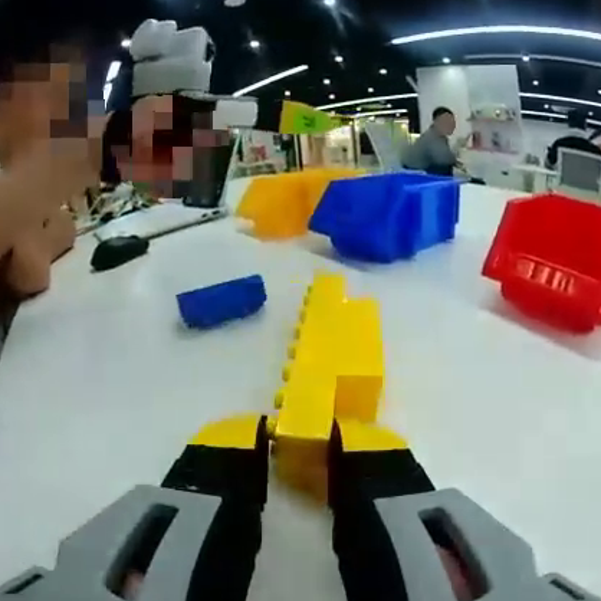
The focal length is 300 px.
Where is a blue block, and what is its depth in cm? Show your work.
Position in the image: (209, 306)
Endpoints: (182, 313), (265, 292)
Size in the image = sqrt((265 - 182)^2 + (313 - 292)^2) = 86 px
Actual size ≈ 6.5 cm
Distance = focal length * actual size / size in the image = 300 * 6.5 / 86 = 22.7 cm
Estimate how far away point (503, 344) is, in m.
0.16
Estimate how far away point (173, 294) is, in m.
0.28
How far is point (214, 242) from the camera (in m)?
0.43
